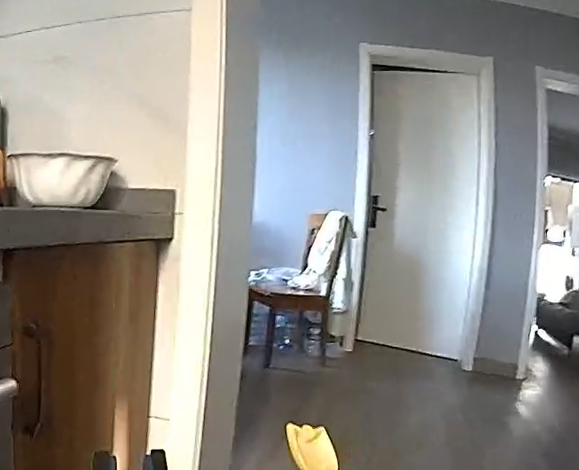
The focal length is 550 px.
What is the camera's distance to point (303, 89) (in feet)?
12.055

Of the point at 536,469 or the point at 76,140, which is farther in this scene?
the point at 536,469

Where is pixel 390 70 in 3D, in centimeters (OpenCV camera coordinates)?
(76.7, -116.8, 375.1)

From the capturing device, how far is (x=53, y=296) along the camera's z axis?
2.157ft

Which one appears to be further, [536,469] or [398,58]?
[398,58]

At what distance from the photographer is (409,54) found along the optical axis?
3.590 m

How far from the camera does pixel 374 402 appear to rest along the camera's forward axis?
8.557ft

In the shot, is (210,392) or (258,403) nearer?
(210,392)

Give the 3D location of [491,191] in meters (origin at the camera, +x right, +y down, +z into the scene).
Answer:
(1.369, -0.327, 3.493)

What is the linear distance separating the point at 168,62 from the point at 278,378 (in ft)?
6.884

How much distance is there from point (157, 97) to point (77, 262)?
414 millimetres

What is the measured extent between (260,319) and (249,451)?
58.92 inches

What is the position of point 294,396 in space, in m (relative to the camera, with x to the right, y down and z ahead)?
(0.041, 0.750, 2.506)

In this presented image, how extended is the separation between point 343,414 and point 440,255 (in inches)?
66.98

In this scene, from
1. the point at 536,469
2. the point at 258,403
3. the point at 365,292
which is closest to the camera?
the point at 536,469

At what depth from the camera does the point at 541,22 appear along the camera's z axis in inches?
134.13

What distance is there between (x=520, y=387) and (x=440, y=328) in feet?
2.354

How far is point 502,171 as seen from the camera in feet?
11.416

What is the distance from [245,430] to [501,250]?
2.281m

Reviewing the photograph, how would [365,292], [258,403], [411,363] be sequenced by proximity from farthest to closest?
[365,292] > [411,363] > [258,403]

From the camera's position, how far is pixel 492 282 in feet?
11.479

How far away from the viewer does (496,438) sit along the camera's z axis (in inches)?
90.47

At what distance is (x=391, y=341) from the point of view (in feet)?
12.354
